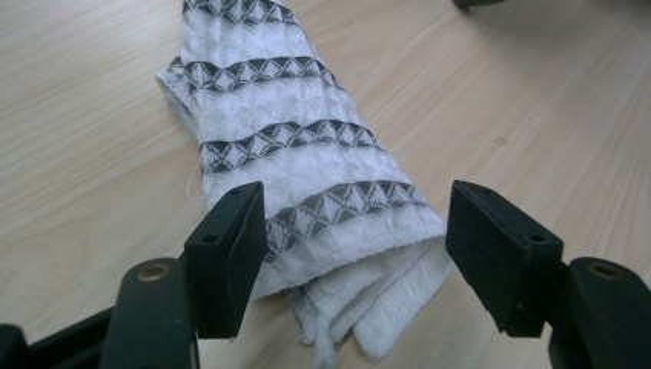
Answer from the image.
The spot at (69,185) is at a depth of 5.5 in.
The vector from the spot at (158,151) to the spot at (286,56) has a length of 2.9 in.
Taking depth into account, the spot at (63,114) and the spot at (69,185) are 1.6 in apart.
The depth of the spot at (617,168) is 7.1 in.
The spot at (424,97) has a depth from the camera of 7.4 in.
